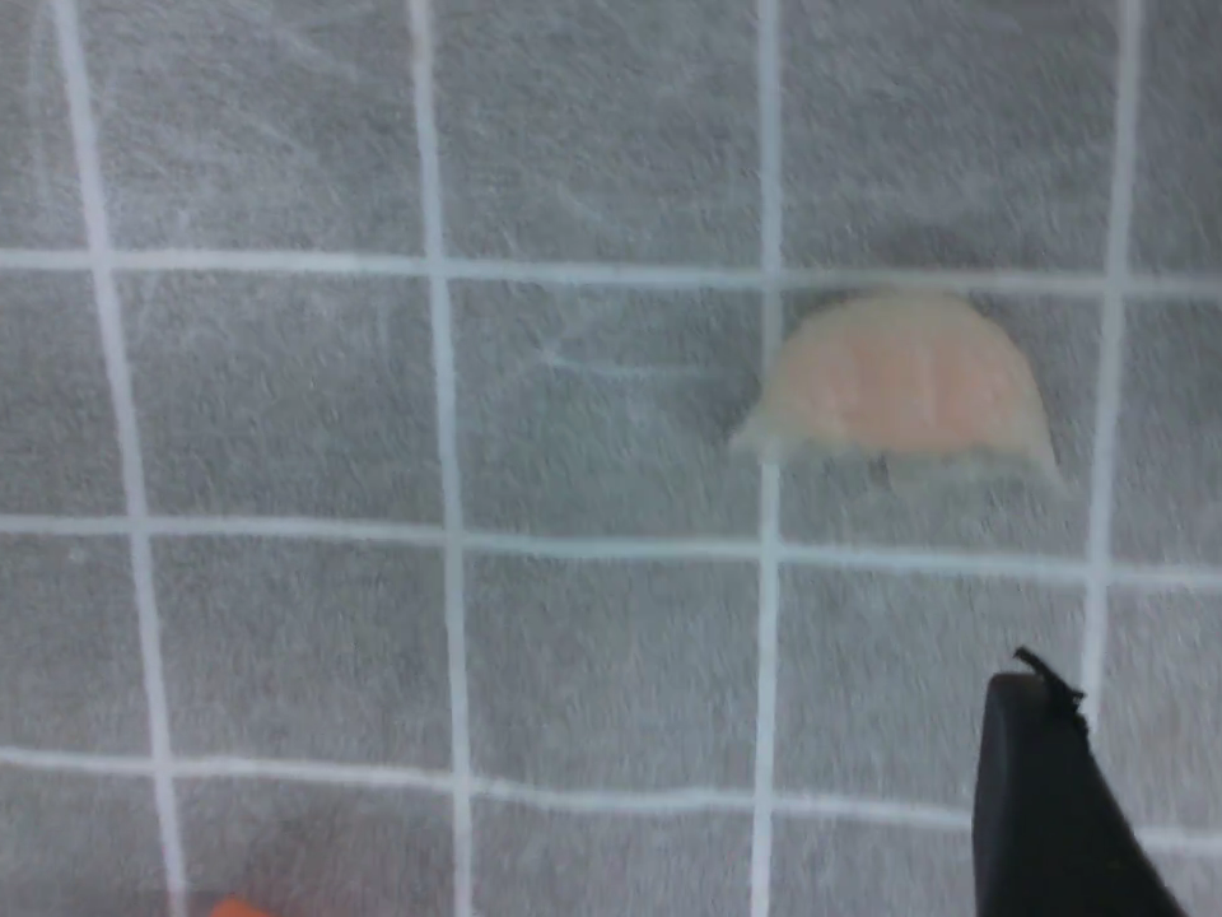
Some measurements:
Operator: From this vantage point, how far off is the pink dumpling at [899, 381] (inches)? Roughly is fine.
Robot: Around 6 in.
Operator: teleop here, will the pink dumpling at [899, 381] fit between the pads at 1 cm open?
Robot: Nope.
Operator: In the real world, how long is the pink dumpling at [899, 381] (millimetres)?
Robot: Around 39 mm.
